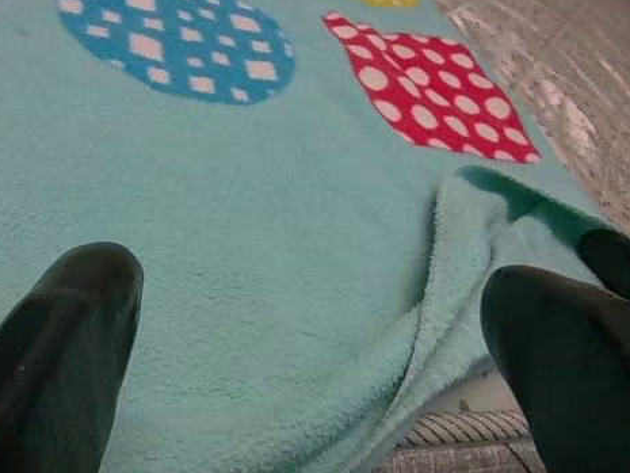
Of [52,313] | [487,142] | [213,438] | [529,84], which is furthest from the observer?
[529,84]

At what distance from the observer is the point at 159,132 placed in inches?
9.17

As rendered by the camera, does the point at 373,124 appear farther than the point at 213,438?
Yes

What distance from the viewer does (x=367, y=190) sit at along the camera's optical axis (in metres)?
0.270

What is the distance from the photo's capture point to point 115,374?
0.085 meters

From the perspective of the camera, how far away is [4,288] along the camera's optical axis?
155 mm

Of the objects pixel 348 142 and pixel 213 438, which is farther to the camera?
pixel 348 142

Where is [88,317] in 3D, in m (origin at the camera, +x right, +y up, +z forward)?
(-0.031, -0.011, 0.072)

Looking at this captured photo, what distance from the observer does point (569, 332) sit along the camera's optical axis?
0.080 m

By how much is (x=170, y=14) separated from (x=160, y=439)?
247 millimetres

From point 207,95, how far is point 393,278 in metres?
0.127

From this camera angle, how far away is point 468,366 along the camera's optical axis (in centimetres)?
20.3

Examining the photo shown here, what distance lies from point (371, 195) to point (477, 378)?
0.098 meters

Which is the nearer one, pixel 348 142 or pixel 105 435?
pixel 105 435

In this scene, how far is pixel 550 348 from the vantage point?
8.4cm

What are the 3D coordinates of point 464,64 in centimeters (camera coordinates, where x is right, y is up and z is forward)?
(11.7, 13.6, 44.3)

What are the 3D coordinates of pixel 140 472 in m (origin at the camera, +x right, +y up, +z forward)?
(-0.044, -0.059, 0.134)

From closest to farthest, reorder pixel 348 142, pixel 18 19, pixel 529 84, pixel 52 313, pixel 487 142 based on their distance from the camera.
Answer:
1. pixel 52 313
2. pixel 18 19
3. pixel 348 142
4. pixel 487 142
5. pixel 529 84

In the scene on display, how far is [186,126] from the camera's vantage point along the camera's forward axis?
244 mm

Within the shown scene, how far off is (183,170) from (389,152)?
12.7cm

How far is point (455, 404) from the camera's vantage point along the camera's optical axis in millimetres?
207

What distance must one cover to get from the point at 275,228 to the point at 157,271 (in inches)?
2.25

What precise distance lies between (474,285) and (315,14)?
0.245 metres
